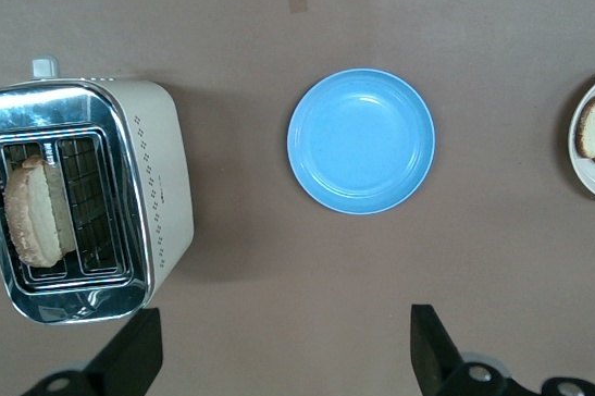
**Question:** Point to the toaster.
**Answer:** 160,173

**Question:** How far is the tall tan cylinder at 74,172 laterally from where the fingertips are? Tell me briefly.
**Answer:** I don't see any tall tan cylinder in this image.

